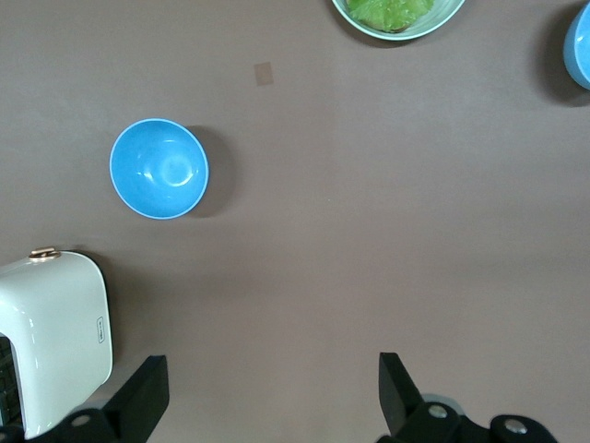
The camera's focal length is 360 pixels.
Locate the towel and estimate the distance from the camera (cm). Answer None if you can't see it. None
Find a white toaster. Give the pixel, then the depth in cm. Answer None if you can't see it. x=55, y=341, 45.0 cm
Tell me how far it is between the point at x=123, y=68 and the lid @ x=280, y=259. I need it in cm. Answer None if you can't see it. None
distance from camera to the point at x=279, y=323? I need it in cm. 57.3 cm
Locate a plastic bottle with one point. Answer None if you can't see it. None
